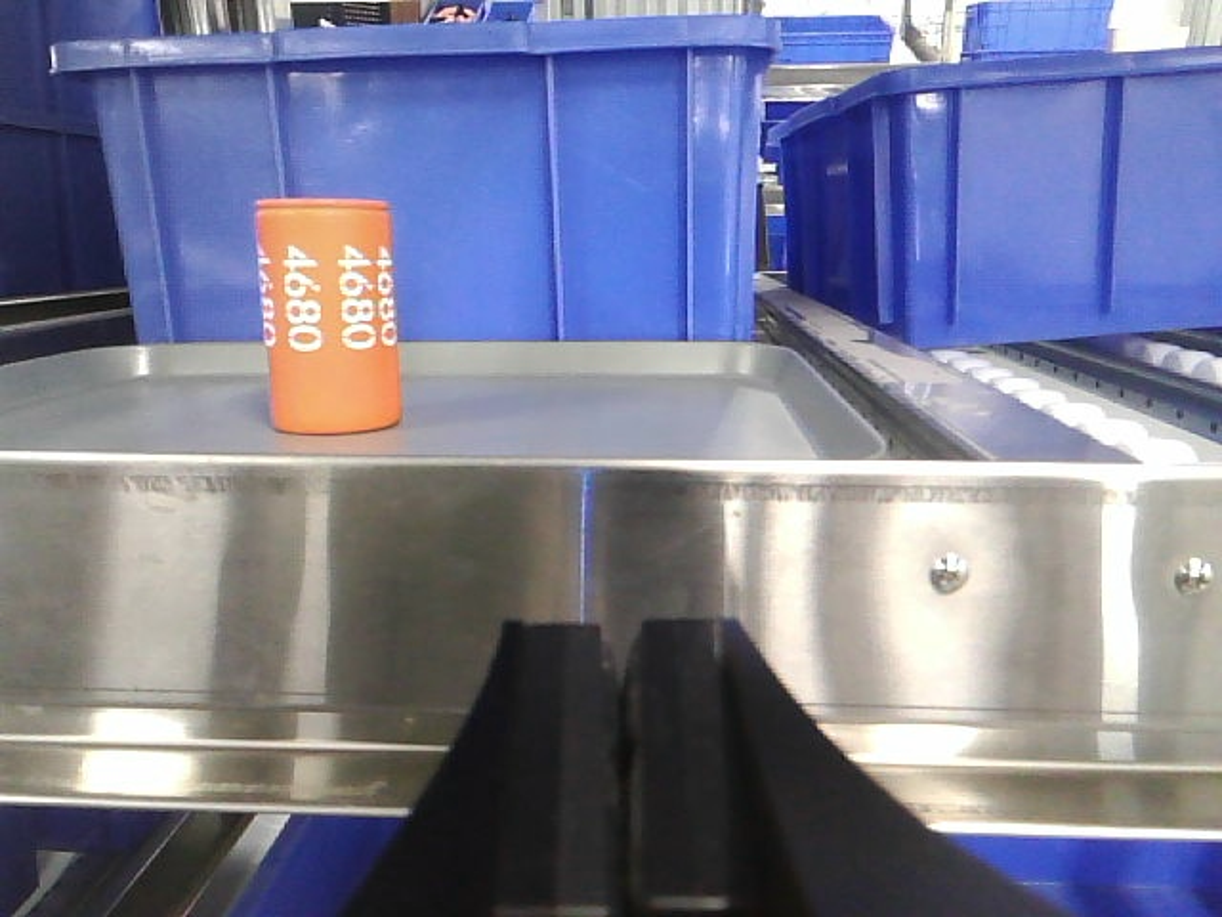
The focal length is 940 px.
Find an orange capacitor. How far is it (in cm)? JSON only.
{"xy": [327, 316], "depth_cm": 32.7}
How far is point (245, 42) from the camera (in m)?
0.451
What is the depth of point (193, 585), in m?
0.239
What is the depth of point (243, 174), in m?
0.473
